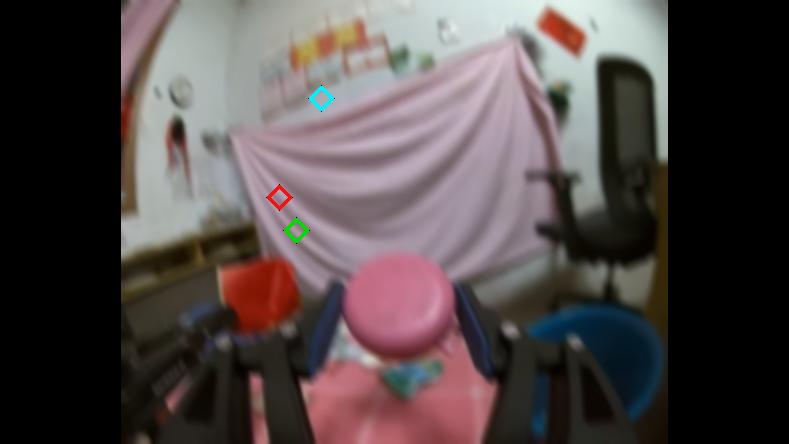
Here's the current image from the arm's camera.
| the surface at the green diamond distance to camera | 1207 mm |
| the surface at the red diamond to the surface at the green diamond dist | 219 mm |
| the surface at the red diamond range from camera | 1211 mm |
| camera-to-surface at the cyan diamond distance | 1153 mm |
